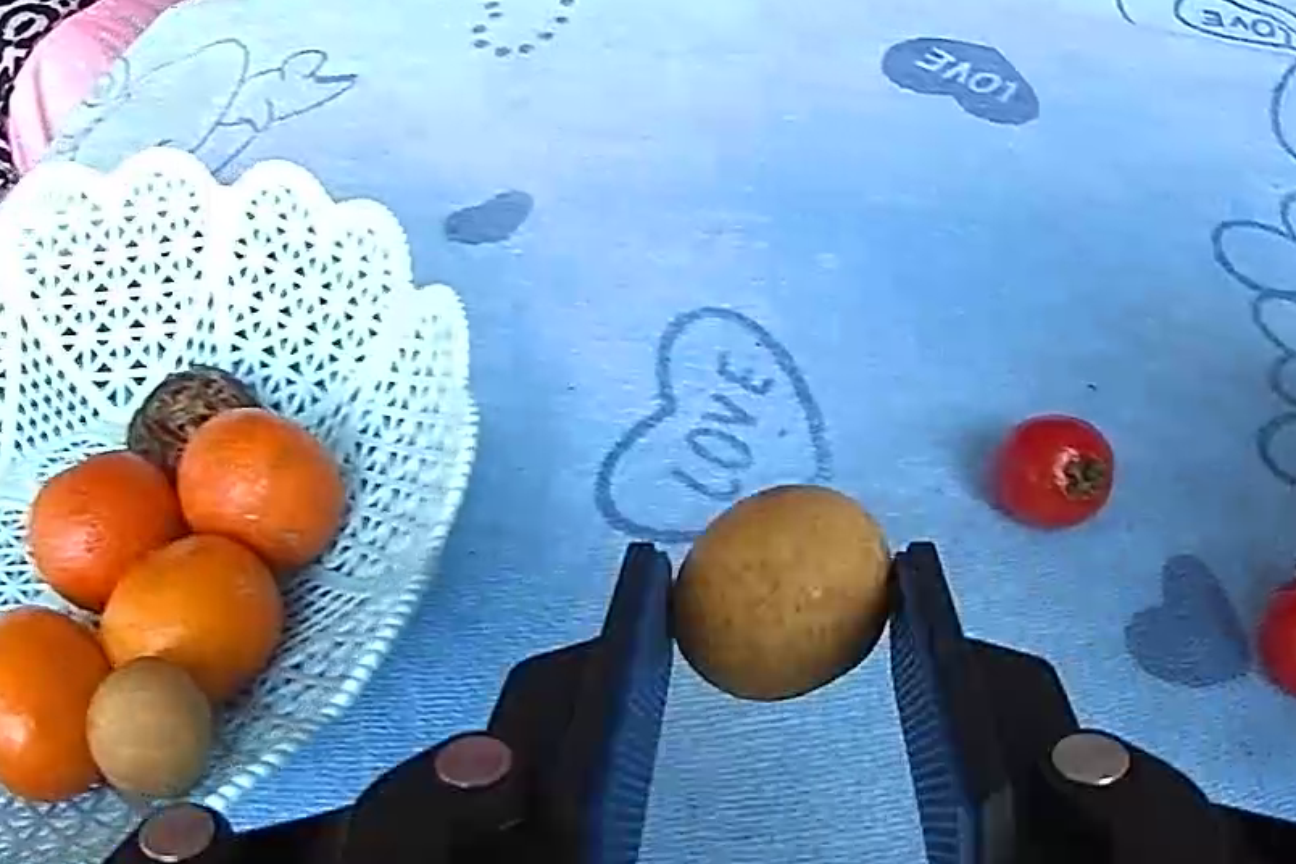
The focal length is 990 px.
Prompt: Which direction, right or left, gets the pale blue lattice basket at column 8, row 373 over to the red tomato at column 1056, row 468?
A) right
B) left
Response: A)

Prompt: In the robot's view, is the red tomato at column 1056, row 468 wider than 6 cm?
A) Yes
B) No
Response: B)

